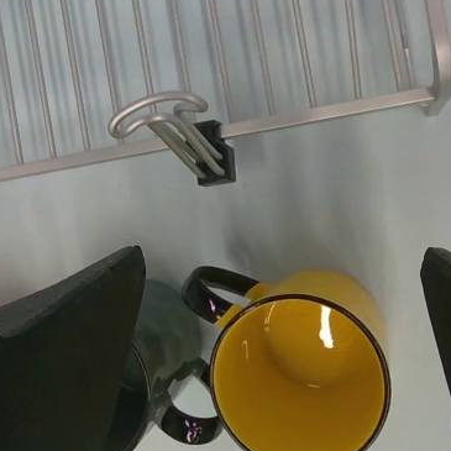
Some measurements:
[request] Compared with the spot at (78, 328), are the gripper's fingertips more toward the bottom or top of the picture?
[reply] Top
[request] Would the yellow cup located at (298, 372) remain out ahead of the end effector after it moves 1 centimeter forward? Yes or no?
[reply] Yes
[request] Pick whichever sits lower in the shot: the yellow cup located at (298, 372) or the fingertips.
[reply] The yellow cup located at (298, 372)
